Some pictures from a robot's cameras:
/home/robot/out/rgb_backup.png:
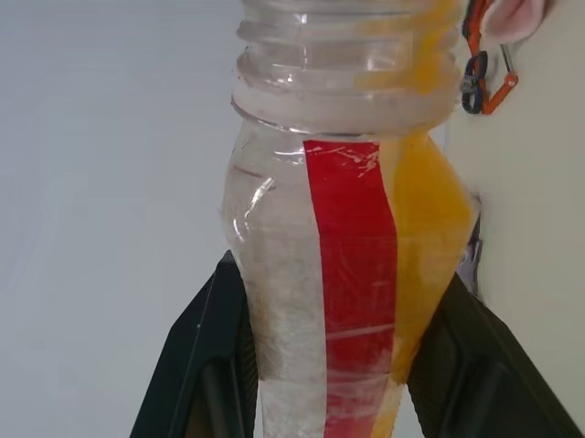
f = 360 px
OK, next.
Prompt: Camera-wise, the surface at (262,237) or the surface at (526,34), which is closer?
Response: surface at (262,237)

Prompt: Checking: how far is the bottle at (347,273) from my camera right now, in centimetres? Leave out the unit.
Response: 5.9

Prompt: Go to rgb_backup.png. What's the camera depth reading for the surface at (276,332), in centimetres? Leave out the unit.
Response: 6.8

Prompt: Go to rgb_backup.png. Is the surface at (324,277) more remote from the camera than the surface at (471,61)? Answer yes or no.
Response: no

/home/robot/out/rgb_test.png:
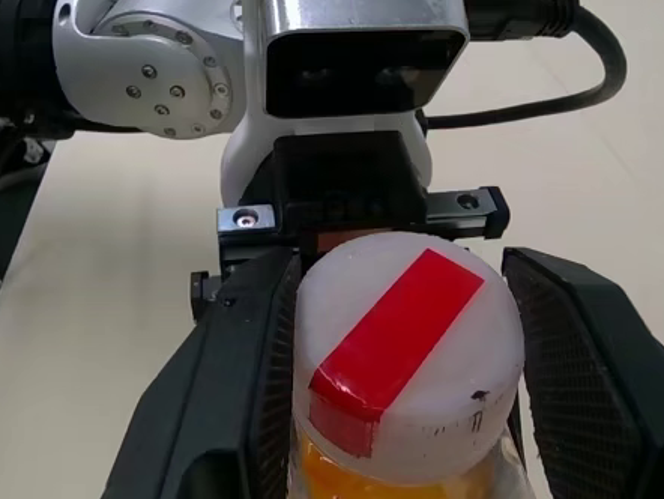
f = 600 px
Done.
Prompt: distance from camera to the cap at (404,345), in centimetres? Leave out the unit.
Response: 8.7

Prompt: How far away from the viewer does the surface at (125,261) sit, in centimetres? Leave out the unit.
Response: 32.1

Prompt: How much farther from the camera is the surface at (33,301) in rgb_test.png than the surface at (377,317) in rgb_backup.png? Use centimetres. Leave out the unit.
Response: 23.5

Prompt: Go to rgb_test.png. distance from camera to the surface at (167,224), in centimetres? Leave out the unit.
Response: 34.3

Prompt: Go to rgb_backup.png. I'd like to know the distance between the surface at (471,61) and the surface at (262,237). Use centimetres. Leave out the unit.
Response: 59.9

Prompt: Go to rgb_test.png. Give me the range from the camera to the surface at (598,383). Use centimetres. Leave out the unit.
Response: 6.8

